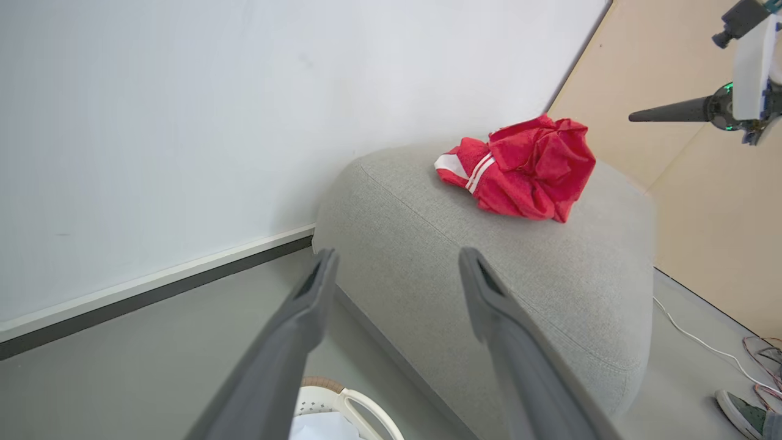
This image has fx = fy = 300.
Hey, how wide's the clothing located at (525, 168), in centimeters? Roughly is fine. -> 14 cm.
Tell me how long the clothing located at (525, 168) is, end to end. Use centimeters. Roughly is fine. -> 21 cm.
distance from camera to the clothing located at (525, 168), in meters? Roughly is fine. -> 0.43 m.
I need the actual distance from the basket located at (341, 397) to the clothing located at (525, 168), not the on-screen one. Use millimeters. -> 406 mm.
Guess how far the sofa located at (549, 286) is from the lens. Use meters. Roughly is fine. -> 0.39 m.
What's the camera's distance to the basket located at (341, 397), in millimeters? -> 391 mm.
